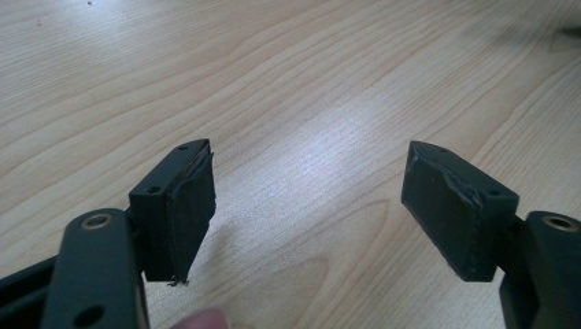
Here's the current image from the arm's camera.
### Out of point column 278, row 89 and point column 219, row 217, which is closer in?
point column 219, row 217

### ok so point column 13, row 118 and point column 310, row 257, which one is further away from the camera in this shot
point column 13, row 118

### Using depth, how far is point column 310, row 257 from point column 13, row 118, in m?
0.154

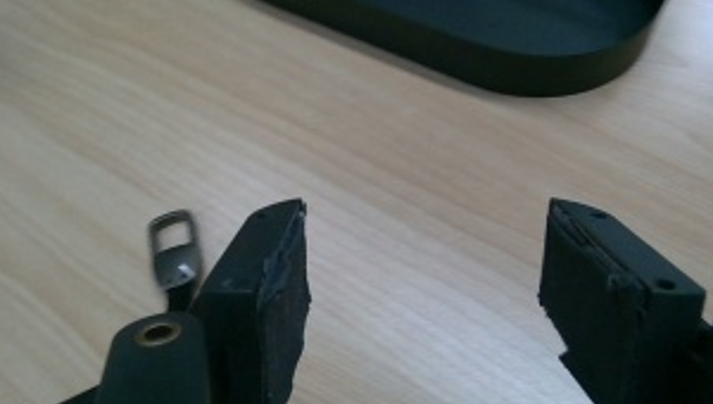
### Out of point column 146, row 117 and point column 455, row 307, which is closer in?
point column 455, row 307

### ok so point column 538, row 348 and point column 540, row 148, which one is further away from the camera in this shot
point column 540, row 148

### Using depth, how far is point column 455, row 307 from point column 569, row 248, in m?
0.137

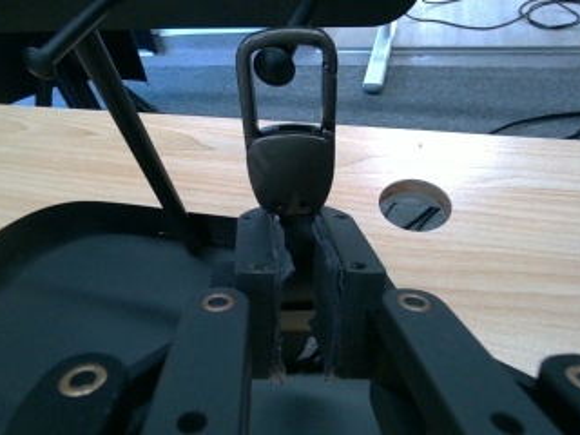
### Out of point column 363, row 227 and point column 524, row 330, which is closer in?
point column 524, row 330

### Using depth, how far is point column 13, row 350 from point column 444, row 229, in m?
0.298

